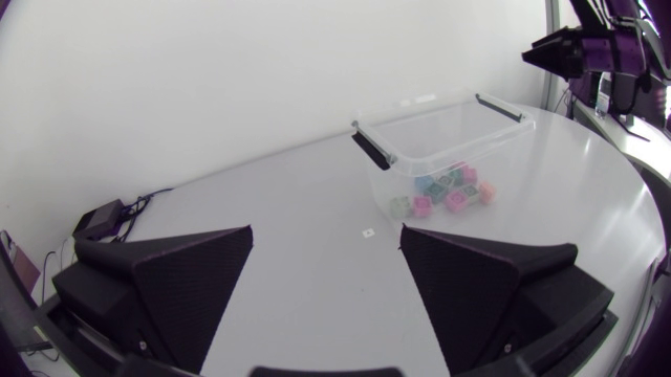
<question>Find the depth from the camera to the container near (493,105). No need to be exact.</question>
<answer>Maybe 358 millimetres.</answer>
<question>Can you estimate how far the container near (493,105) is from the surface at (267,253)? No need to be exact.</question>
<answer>Looks like 499 millimetres.</answer>
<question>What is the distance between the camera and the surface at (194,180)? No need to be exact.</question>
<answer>It's about 650 millimetres away.</answer>
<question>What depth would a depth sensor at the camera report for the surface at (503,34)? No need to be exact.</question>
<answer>Roughly 678 millimetres.</answer>
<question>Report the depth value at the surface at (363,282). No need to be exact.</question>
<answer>Somewhere near 315 millimetres.</answer>
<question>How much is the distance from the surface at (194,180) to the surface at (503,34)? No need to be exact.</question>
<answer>The distance is about 1323 millimetres.</answer>
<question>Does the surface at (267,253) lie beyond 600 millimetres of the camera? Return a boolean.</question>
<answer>false</answer>
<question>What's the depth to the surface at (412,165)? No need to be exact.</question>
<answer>Depth: 235 millimetres.</answer>
